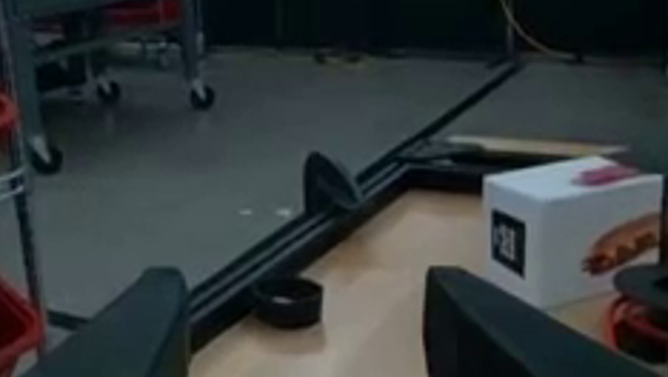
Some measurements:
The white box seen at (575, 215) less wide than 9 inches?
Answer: yes
